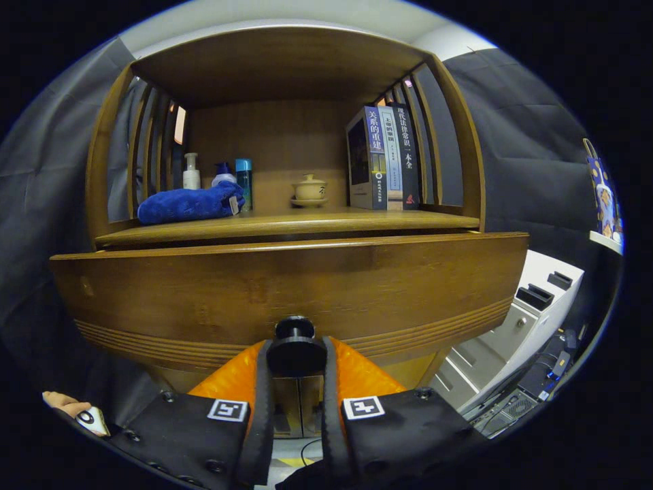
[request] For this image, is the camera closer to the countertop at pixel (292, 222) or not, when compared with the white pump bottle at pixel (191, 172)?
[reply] yes
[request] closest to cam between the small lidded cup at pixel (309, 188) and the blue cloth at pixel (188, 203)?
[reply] blue cloth
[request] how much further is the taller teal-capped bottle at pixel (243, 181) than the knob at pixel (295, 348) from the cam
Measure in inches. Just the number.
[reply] 15.1
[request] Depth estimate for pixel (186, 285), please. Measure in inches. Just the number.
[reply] 5.0
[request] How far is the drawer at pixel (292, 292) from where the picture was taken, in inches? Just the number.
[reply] 5.5
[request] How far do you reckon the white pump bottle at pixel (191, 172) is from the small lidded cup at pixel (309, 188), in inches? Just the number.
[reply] 12.2
